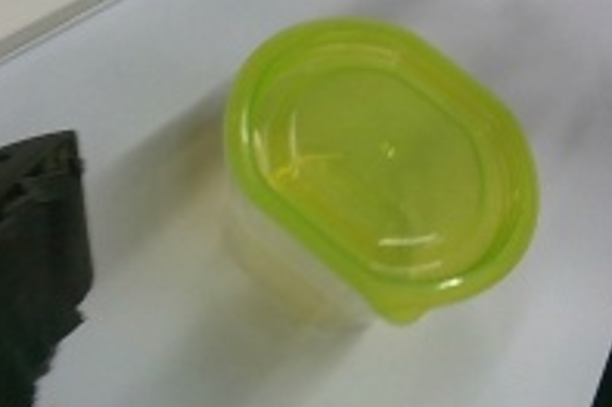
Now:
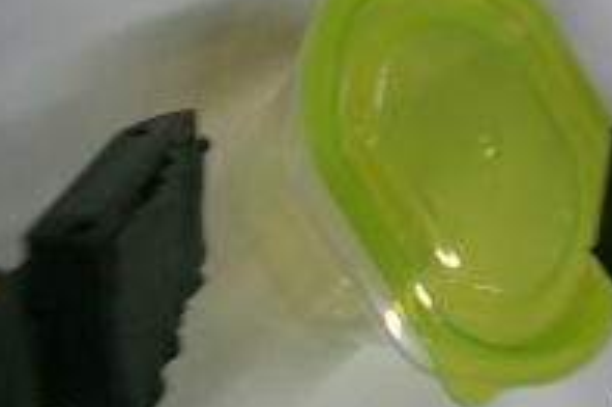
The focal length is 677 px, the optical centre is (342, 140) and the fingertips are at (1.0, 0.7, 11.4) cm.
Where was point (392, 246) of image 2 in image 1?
[326, 241]
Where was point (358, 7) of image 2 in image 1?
[258, 86]
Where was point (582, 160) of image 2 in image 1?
[473, 126]
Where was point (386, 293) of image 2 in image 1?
[333, 275]
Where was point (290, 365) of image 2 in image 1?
[312, 356]
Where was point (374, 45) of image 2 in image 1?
[279, 106]
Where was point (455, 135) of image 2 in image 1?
[357, 145]
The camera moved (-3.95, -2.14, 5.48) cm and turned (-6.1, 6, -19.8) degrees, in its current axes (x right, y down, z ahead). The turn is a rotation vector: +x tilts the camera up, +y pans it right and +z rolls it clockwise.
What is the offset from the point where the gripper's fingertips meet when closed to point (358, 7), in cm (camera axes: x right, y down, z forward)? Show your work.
Match in image 1: (258, 86)
Lens distortion: small
Corrected for the turn = (258, 86) rotated by (6.1, -6, 19.8) degrees = (221, -26)
Shift in x = 221 − 358 = -137 px
Pixels from centre = 221 − 342 = -121 px
Depth = (focal length × move right − pixels from centre × move ahead) / shift = (677 × (-3.95) − (-121) × 5.48) / (-137) = (-2674.15 − (-663.08)) / (-137) = -2011.07 / (-137) = 14.7 cm
Right of the camera = (x − centre x) × depth / focal length = (358 − 342) × 14.7 / 677 = 0.3 cm
Down from the camera = (y − centre y) × depth / focal length = (7 − 140) × 14.7 / 677 = -2.9 cm
From the fingertips = (right, down, depth) − fingertips = (0.3, -2.9, 14.7) − (1.0, 0.7, 11.4) = (-0.7, -3.6, 3.3) cm
Is that point where the fingertips would close? no
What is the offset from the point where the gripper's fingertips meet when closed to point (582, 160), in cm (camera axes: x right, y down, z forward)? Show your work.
Match in image 1: (473, 126)
Lens distortion: small
Corrected for the turn = (473, 126) rotated by (6.1, -6, 19.8) degrees = (412, 88)
Shift in x = 412 − 582 = -170 px
Pixels from centre = 412 − 342 = 70 px
Depth = (focal length × move right − pixels from centre × move ahead) / shift = (677 × (-3.95) − 70 × 5.48) / (-170) = (-2674.15 − 383.6) / (-170) = -3057.75 / (-170) = 18.0 cm
Right of the camera = (x − centre x) × depth / focal length = (582 − 342) × 18.0 / 677 = 6.4 cm
Down from the camera = (y − centre y) × depth / focal length = (160 − 140) × 18.0 / 677 = 0.5 cm
From the fingertips = (right, down, depth) − fingertips = (6.4, 0.5, 18.0) − (1.0, 0.7, 11.4) = (5.4, -0.2, 6.6) cm
Is that point where the fingertips would close? no
